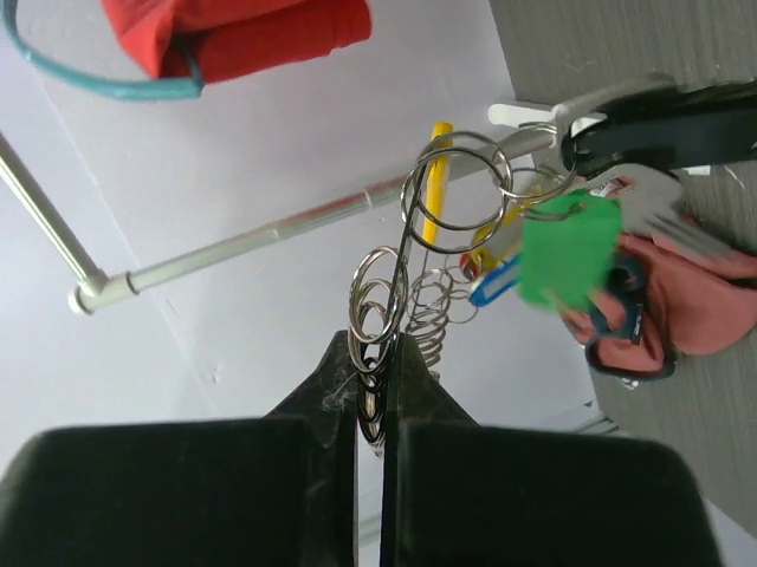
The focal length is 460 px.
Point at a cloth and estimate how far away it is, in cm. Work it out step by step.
Position in the image: (234, 38)
Edge pixels: (118, 41), (360, 41)
Size in pixels = 360 − 118 = 242 px
Physical size ≈ 15.5 cm
Distance from the camera = focal length × physical size / size in pixels = 460 × 15.5 / 242 = 29.5 cm
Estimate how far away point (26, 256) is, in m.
0.624
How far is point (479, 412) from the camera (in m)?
0.784
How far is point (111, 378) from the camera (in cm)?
68.6
